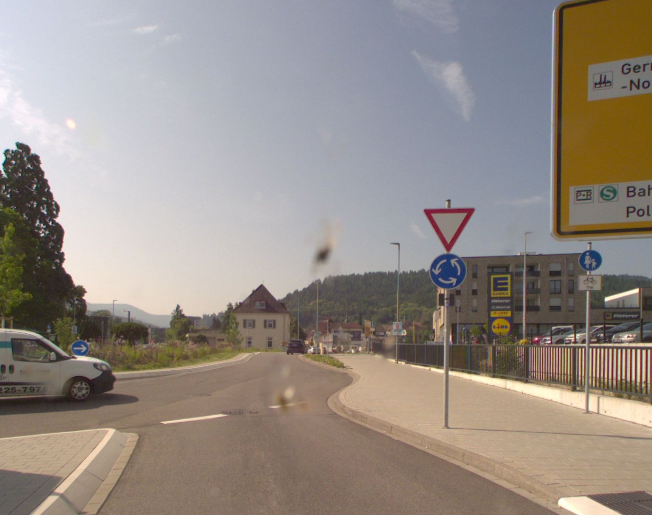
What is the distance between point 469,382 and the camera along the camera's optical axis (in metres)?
15.1

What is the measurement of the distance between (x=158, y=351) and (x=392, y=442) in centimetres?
1956

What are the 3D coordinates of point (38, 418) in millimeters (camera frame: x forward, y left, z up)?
(8124, 5608, -3048)

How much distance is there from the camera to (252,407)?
1007cm

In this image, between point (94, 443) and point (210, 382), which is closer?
point (94, 443)

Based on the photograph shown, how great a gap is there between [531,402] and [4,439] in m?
10.2

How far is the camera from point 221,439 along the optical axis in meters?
6.49

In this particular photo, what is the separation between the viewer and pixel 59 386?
10.4m

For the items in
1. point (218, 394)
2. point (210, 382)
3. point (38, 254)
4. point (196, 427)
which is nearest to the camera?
point (196, 427)

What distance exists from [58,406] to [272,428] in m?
5.83

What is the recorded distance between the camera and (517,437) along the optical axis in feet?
20.9

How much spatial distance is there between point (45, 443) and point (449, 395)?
9235 mm

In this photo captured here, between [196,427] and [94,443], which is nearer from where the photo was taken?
[94,443]

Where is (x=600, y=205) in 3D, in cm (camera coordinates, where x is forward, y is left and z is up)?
(591, -322, 55)

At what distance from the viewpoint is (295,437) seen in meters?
6.73

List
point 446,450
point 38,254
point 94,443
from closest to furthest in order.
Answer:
point 94,443, point 446,450, point 38,254

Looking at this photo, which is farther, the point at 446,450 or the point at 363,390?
the point at 363,390

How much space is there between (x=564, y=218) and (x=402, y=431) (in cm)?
379

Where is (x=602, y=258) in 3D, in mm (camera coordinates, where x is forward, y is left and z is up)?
(9419, -5267, -97)

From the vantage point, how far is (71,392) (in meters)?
10.5

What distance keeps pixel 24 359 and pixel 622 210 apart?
1183cm

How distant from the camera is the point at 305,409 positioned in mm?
9880

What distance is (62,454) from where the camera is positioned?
16.6ft
